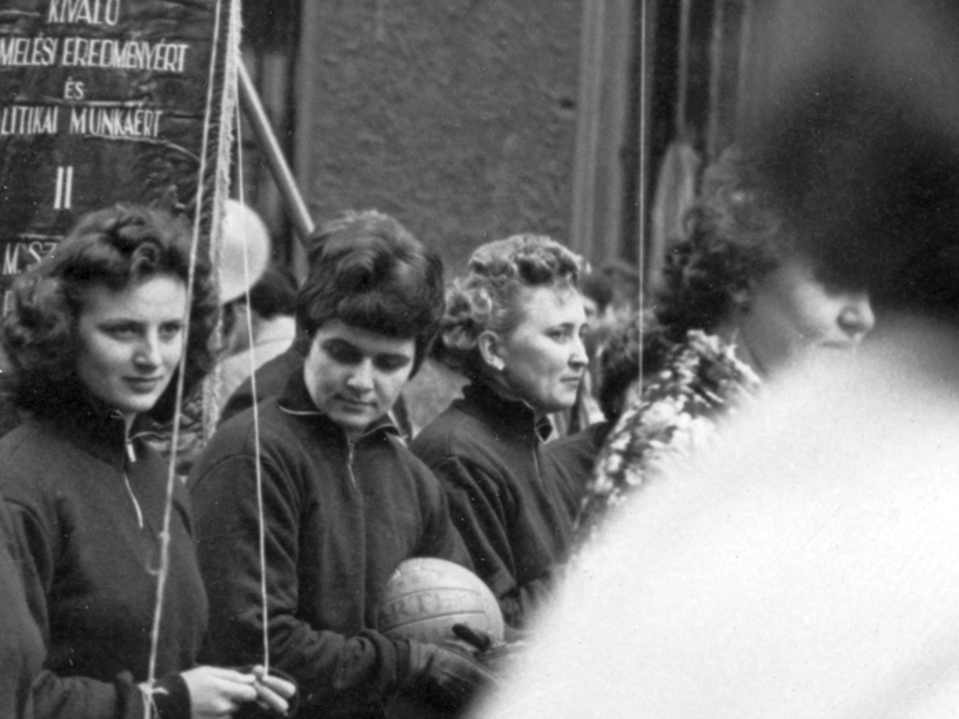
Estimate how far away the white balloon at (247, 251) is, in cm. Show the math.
Edges: (232, 198), (224, 303)
Real span: about 29.8 cm
Apparent span = sqrt((232 - 224)^2 + (303 - 198)^2) = 105 px
Focal length: about 5930 px
Distance from the camera = focal length * real span / apparent span = 5930 * 29.8 / 105 = 1683.0 cm
